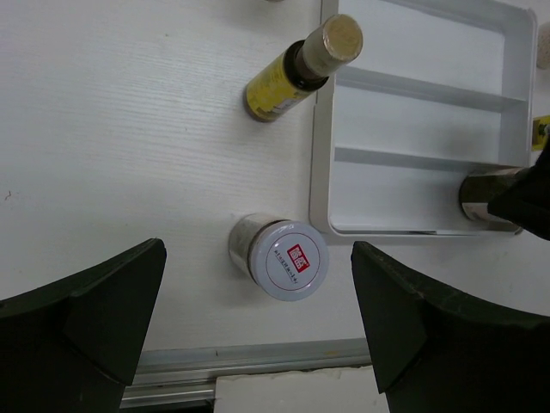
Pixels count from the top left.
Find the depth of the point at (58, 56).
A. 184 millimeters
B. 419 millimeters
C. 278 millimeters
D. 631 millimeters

C. 278 millimeters

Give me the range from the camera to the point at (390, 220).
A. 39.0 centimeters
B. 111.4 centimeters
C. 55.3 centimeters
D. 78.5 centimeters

A. 39.0 centimeters

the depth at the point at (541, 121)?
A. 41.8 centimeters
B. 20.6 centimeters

A. 41.8 centimeters

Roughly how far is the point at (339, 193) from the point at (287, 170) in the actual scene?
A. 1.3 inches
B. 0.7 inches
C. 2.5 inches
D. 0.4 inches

C. 2.5 inches

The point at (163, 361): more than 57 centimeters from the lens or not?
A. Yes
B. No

B. No

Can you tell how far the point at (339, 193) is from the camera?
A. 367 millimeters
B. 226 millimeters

A. 367 millimeters

